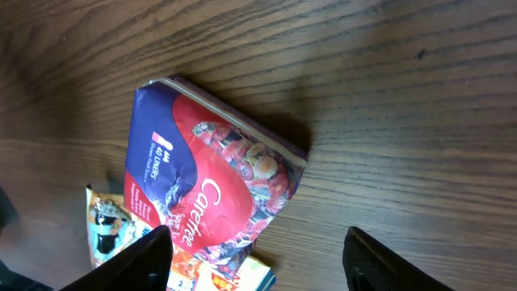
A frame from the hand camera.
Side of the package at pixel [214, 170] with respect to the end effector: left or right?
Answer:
left
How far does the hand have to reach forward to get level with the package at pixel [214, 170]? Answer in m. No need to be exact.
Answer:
0.07
